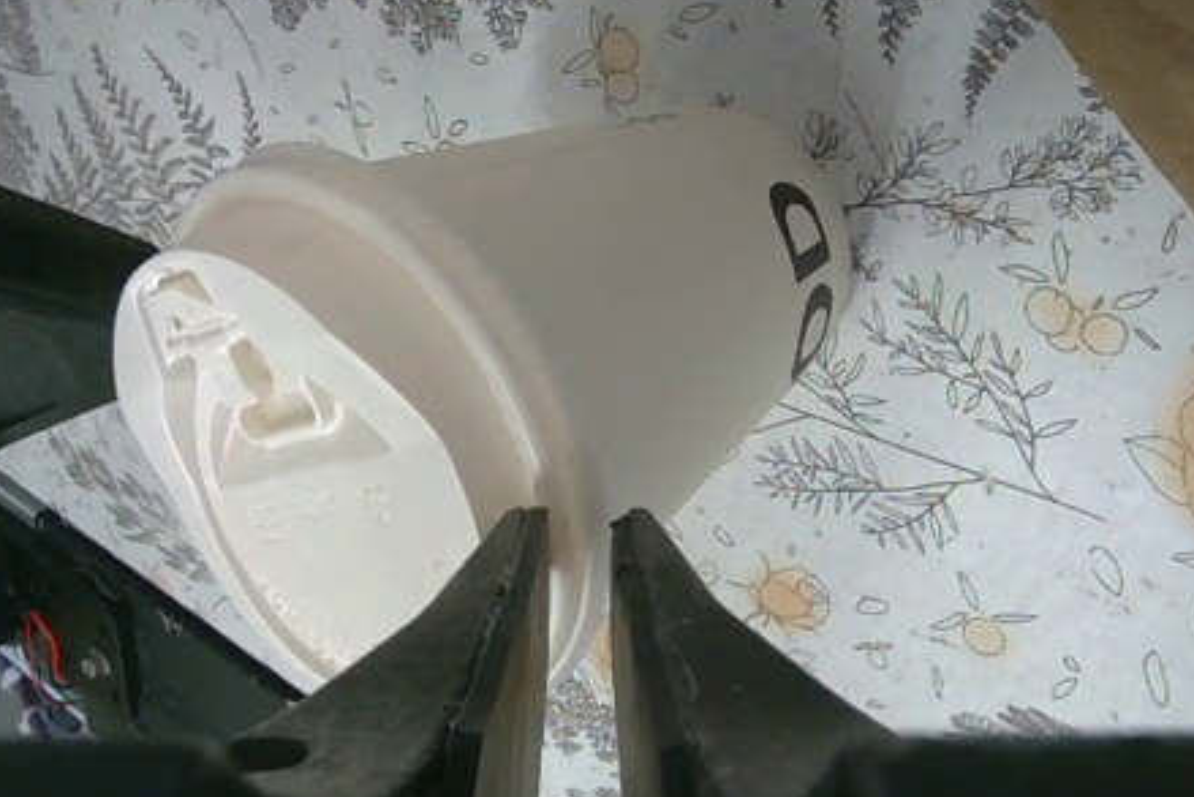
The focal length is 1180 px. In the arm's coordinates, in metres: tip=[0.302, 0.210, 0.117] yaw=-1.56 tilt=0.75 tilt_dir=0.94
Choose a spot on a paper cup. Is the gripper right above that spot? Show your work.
Paper cup: at (466, 333)
Where the gripper would land: (604, 492)
Offset right in the picture ≈ -0.017 m
Offset up in the picture ≈ 0.021 m
Picture right, in the arm's axes = (cos(yaw), sin(yaw)) = (cos(-1.56), sin(-1.56)) = (0.011, -1.000)
Picture up, in the arm's axes = (-sin(yaw), cos(yaw)) = (1.000, 0.011)
Move = offset right × picture right + offset up × picture up = -0.017 × (0.011, -1.000) + 0.021 × (1.000, 0.011) = (0.021, 0.017) m
New position = tip + move = (0.302, 0.210) + (0.021, 0.017) = (0.323, 0.227) m
Distance to move = √(0.021² + 0.017²) = 0.027 m
Lined up (within 0.02 m)? 0.027 ≥ 0.02, so no
